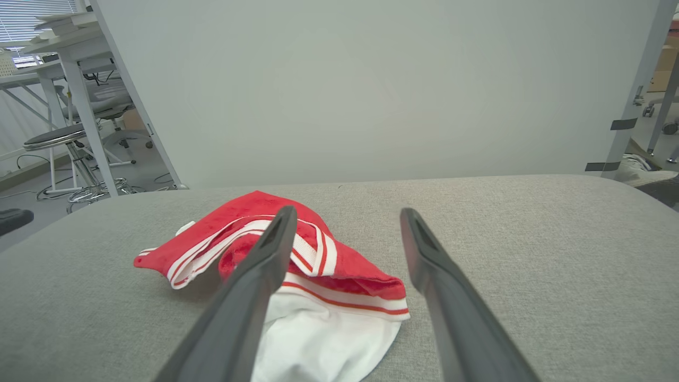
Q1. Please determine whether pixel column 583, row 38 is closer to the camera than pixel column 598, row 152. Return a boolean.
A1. True

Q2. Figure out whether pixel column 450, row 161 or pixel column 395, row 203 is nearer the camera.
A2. That would be pixel column 395, row 203.

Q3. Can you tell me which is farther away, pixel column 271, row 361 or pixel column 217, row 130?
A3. That's pixel column 217, row 130.

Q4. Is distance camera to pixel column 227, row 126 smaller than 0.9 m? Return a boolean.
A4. True

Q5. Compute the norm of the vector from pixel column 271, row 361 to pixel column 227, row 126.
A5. Estimated: 0.670 m.

